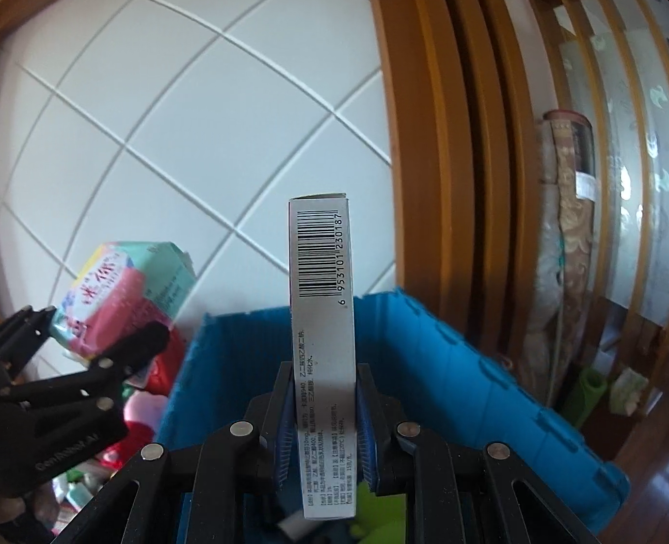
- the green plush seen at (380, 520) distance to camera: 308 millimeters
- the upright medicine box seen at (324, 350) observed depth: 109 millimeters
- estimated 3D distance, the green plush seen at (380, 520) to the upright medicine box seen at (324, 350): 380 millimeters
- Distance (the point at (378, 353), the point at (498, 345)): 549 millimeters
- estimated depth of the point at (378, 353): 645 millimeters
- deeper of the point at (491, 268) and the point at (286, 60): the point at (491, 268)
- nearest pick (the point at (425, 399), the point at (226, 288)): the point at (425, 399)
